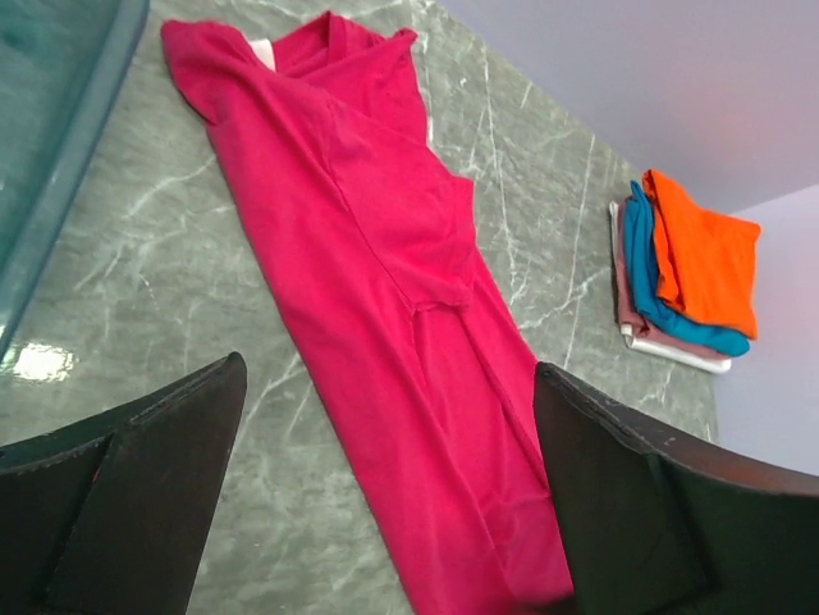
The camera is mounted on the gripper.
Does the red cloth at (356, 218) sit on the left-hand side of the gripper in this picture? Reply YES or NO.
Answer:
YES
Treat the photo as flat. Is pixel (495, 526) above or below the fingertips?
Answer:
below
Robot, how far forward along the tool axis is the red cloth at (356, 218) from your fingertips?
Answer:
242 mm
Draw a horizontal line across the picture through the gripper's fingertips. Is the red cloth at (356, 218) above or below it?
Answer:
above
